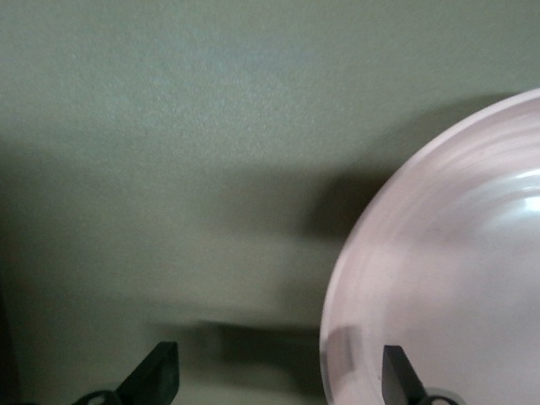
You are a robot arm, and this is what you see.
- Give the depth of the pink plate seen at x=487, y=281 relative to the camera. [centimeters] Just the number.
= 15.9
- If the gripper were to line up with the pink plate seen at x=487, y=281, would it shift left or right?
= right
